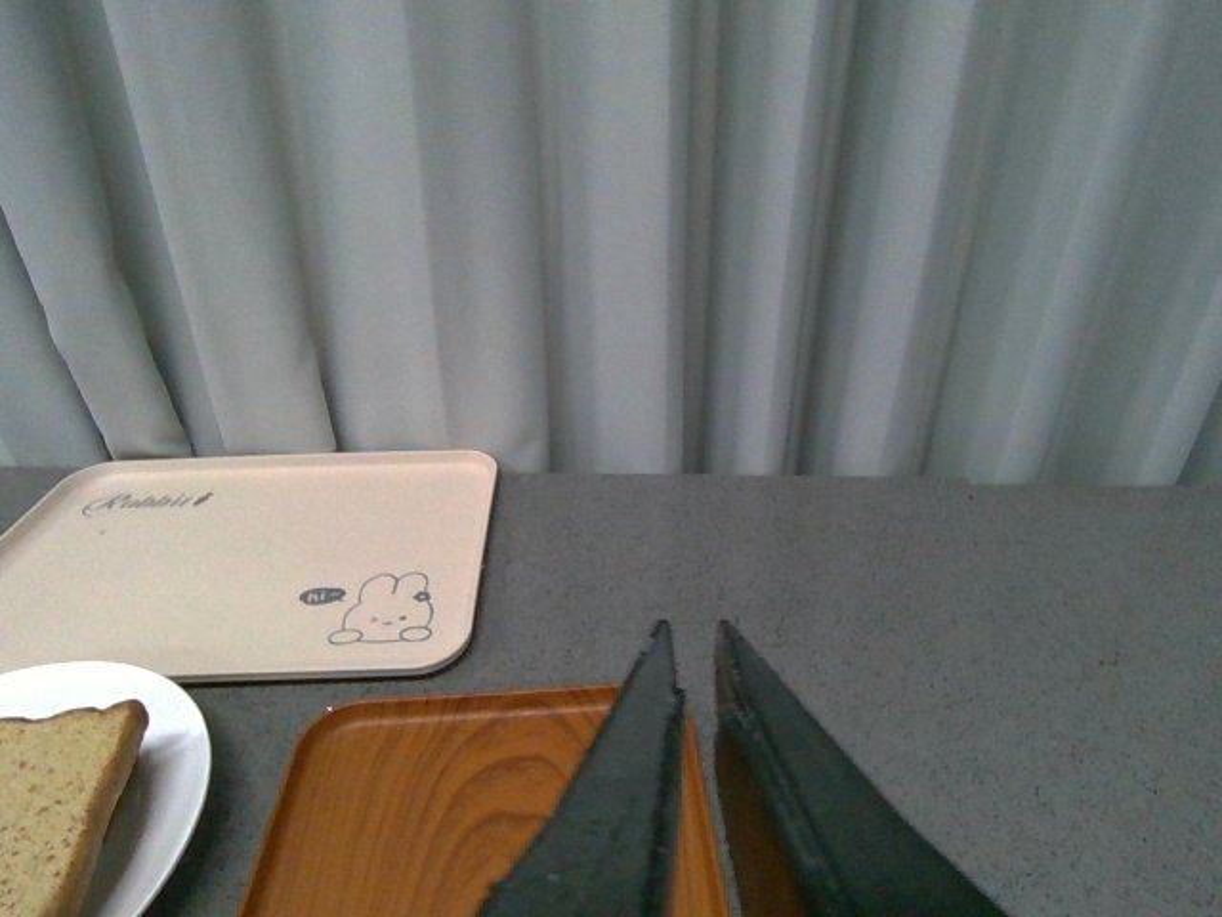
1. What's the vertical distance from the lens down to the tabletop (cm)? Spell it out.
thirty-five centimetres
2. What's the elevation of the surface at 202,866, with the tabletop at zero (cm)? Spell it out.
zero centimetres
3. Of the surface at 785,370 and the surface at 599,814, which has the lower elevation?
the surface at 785,370
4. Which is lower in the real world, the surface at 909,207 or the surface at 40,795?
the surface at 40,795
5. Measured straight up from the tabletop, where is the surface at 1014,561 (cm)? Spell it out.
zero centimetres
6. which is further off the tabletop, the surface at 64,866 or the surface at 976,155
the surface at 976,155
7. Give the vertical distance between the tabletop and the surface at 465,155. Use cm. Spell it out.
twenty-eight centimetres
